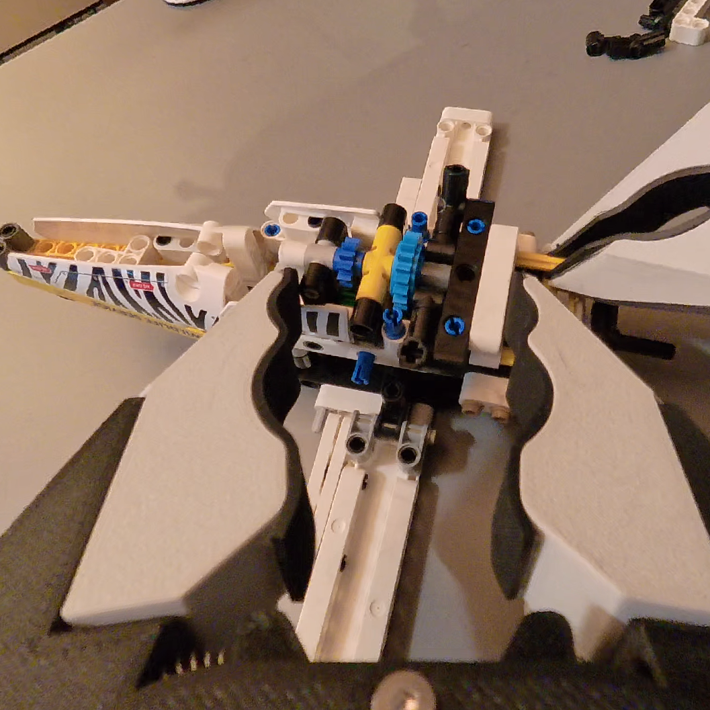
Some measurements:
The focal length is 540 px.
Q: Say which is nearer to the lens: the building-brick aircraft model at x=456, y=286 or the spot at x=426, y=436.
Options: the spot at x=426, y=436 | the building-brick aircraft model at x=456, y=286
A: the building-brick aircraft model at x=456, y=286
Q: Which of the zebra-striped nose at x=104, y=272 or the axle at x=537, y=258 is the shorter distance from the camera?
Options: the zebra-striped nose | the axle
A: the axle
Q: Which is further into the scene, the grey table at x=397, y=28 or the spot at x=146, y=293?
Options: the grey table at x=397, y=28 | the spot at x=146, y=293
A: the grey table at x=397, y=28
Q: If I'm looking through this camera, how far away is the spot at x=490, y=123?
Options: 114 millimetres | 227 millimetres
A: 227 millimetres
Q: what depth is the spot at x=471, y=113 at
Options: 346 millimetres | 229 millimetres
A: 229 millimetres
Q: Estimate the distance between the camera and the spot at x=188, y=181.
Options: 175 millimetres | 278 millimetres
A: 278 millimetres
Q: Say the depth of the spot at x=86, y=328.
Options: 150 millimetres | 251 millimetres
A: 251 millimetres
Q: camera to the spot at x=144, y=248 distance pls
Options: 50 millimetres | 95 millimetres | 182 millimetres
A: 182 millimetres
